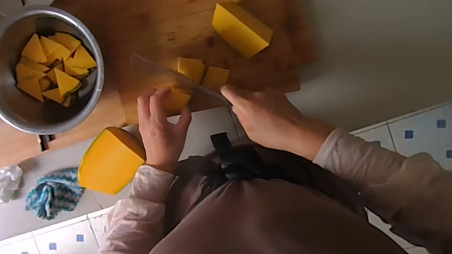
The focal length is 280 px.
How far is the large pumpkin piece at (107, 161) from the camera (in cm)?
54.7
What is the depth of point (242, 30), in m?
0.459
